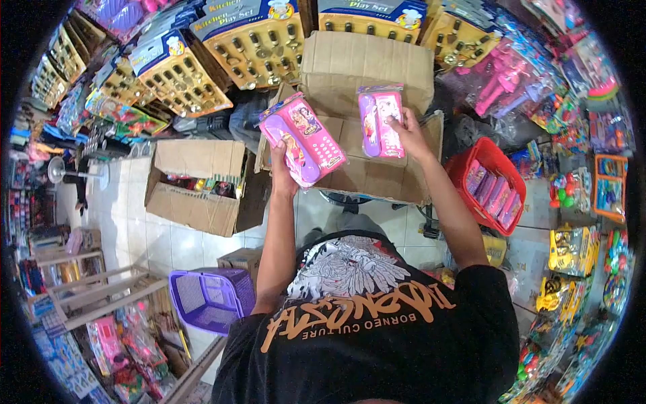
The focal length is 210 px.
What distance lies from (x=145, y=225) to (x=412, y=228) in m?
2.446

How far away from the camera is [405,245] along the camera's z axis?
1434 millimetres

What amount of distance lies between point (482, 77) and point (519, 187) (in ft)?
1.728

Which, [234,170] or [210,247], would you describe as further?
[210,247]

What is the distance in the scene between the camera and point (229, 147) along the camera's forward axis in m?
0.619

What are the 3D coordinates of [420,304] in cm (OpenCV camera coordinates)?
(11.8, 12.4, 21.2)

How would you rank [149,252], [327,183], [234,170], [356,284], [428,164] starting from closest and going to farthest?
1. [356,284]
2. [428,164]
3. [234,170]
4. [327,183]
5. [149,252]

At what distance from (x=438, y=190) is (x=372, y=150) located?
0.624 feet

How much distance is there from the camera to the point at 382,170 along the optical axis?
2.398ft

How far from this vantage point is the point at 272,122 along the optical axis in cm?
36.6

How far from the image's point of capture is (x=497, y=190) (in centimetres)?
61.9

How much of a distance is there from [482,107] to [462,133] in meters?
0.213

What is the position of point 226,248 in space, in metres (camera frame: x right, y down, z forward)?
(-0.793, 0.368, 1.529)

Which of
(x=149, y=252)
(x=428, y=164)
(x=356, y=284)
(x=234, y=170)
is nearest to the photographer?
(x=356, y=284)

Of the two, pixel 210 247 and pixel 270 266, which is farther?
pixel 210 247

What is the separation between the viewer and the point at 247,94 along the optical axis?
94.6 centimetres

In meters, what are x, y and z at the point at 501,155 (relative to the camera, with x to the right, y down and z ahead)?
(0.771, -0.206, 0.636)

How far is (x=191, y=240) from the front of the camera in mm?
1511

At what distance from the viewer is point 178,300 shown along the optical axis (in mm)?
740

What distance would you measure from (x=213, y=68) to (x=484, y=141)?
43.27 inches

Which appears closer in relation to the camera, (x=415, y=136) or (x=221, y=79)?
(x=415, y=136)

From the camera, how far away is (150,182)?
645mm

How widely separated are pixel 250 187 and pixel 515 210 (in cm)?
111.1
